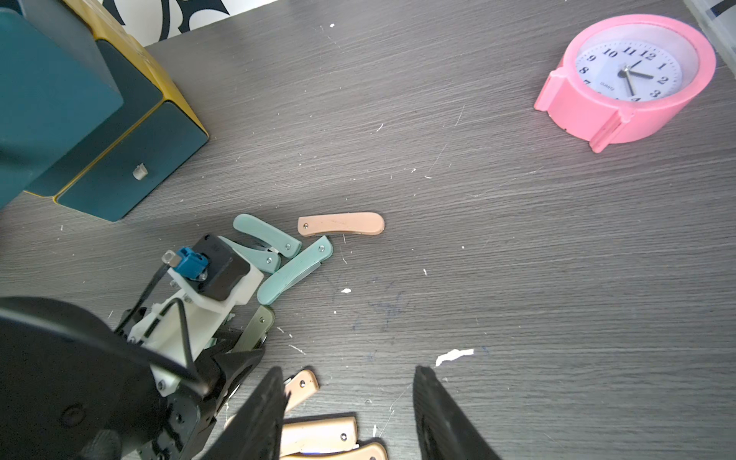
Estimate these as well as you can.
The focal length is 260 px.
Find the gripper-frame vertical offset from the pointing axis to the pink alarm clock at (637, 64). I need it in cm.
Up by 10.9 centimetres.

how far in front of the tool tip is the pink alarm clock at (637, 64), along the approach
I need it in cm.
19.7 centimetres.

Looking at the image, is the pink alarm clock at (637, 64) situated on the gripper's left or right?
Right.

